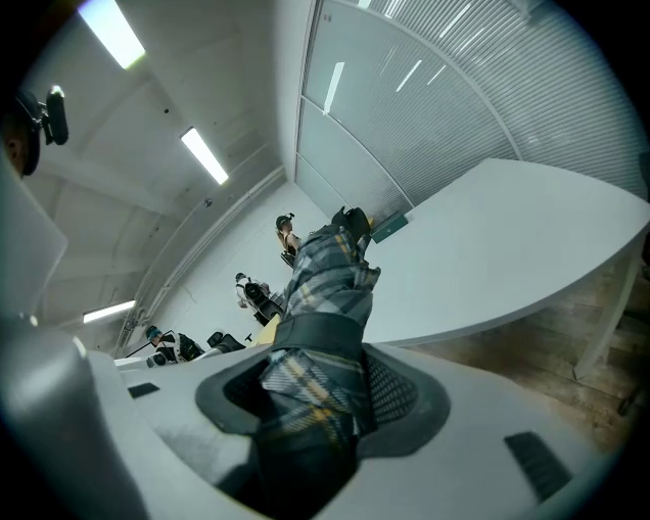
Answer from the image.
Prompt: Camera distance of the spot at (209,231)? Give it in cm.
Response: 258.6cm

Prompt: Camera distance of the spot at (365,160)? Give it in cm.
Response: 147.4cm

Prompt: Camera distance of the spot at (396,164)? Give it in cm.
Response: 124.2cm

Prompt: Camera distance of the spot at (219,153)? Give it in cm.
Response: 222.0cm

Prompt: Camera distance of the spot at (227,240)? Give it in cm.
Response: 310.1cm

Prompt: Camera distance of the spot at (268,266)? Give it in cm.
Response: 327.2cm

